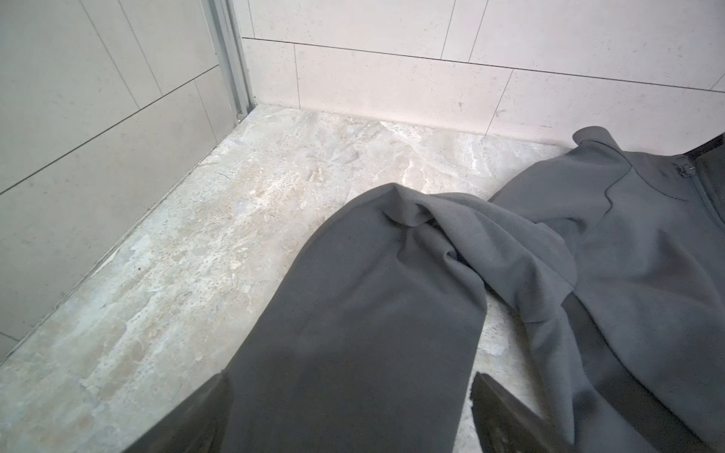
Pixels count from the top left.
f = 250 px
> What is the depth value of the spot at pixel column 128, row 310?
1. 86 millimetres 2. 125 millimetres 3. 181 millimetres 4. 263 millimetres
3.
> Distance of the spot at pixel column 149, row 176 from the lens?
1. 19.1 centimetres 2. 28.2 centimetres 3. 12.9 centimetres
2.
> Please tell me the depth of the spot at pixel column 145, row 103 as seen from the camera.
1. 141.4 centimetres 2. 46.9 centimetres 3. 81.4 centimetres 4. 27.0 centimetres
4.
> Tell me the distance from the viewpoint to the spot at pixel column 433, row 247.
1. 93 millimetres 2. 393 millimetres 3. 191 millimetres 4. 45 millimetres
3.
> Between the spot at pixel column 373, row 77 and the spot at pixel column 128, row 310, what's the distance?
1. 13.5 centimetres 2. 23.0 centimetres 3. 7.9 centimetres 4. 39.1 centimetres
4.
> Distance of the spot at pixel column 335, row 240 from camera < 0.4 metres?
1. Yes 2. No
1.
